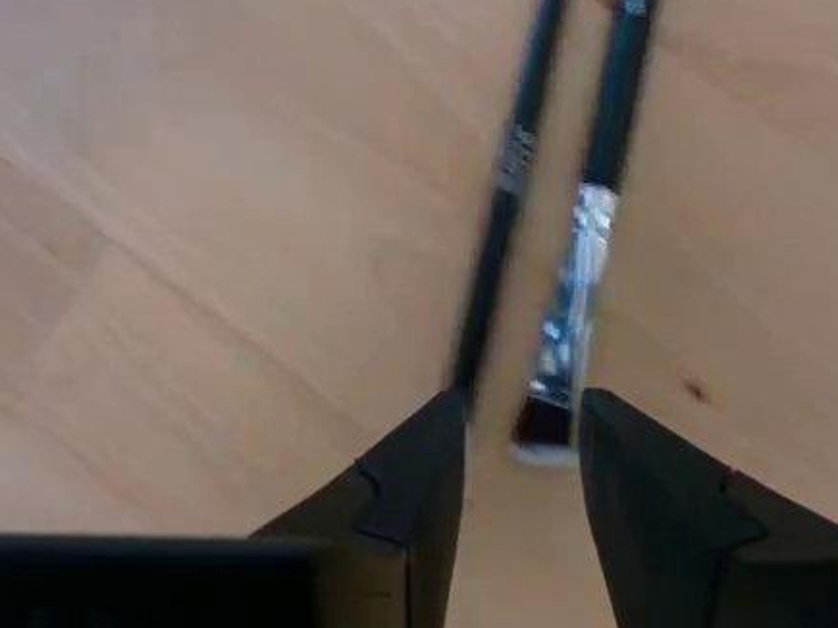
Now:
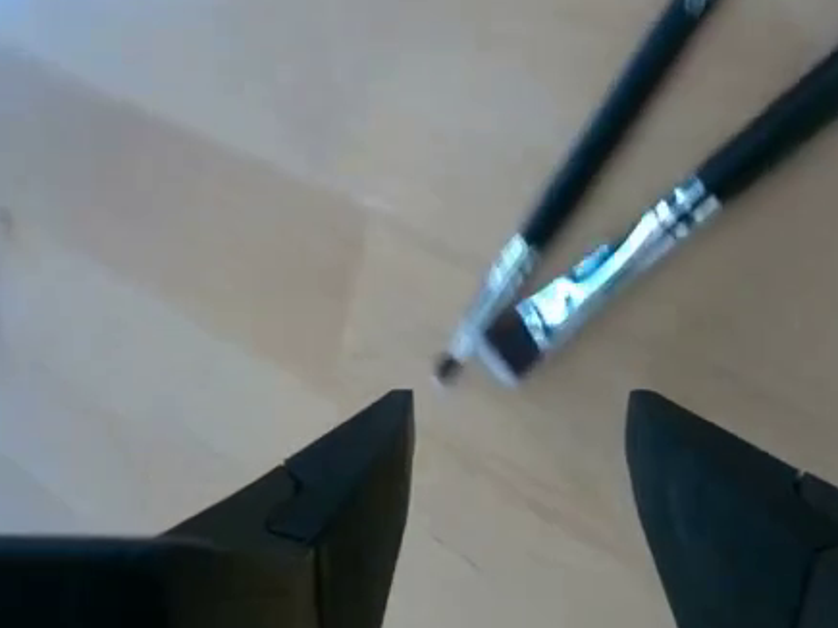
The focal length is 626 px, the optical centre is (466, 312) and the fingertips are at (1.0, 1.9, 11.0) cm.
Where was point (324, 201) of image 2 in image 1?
[58, 215]
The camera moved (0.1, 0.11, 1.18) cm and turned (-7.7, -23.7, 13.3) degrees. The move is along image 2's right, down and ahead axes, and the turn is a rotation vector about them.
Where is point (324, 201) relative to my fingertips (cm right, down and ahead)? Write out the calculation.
Match in image 1: (58, 215)
Lens distortion: small, but the parallax is too slight for a reliable depth
Depth by eye ≈ 14.8 cm
Right of the camera = (x − centre x) × depth ÷ focal length = (324 − 466) × 14.8 ÷ 626 = -3.4 cm
Down from the camera = (y − centre y) × depth ÷ focal length = (201 − 312) × 14.8 ÷ 626 = -2.6 cm
From the fingertips = (right, down, depth) − fingertips = (-3.4, -2.6, 14.8) − (1.0, 1.9, 11.0) = (-4.4, -4.5, 3.8) cm
Between the fingers? no
